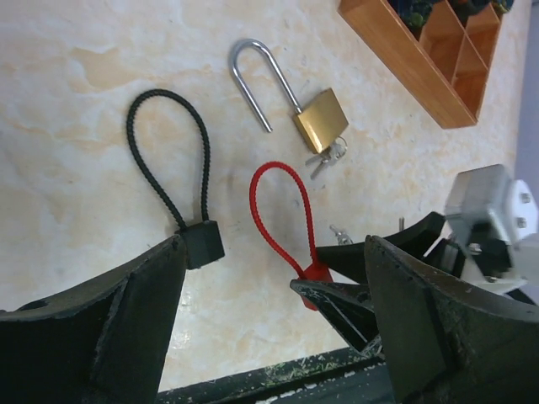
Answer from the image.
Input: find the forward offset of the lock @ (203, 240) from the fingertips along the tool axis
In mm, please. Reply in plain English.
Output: The forward offset of the lock @ (203, 240) from the gripper's fingertips along the tool axis is 61 mm.
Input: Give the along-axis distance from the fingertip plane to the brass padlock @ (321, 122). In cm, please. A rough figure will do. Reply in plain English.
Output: Only counting the approach direction, the brass padlock @ (321, 122) is forward of the fingertip plane by 19 cm.
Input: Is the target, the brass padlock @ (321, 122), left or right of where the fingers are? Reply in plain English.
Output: Aligning the TCP with the brass padlock @ (321, 122) requires a shift to the right.
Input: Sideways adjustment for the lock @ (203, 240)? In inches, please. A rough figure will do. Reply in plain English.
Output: To be in line with the lock @ (203, 240), the fingertips should slide 2 in left.
